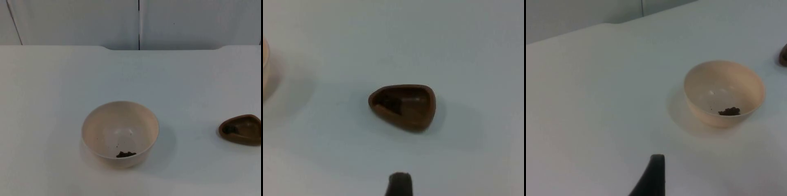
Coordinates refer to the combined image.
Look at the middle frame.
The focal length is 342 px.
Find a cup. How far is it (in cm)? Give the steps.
Position in the image: (404, 105)
Edges: (371, 108), (435, 108)
Span in the image = 435 - 371 = 64 px
Physical span: about 9.0 cm
Depth = focal length * physical span / span in the image = 342 * 9.0 / 64 = 48.1 cm
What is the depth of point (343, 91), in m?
0.516
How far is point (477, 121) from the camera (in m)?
0.481
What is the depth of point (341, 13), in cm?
64.7
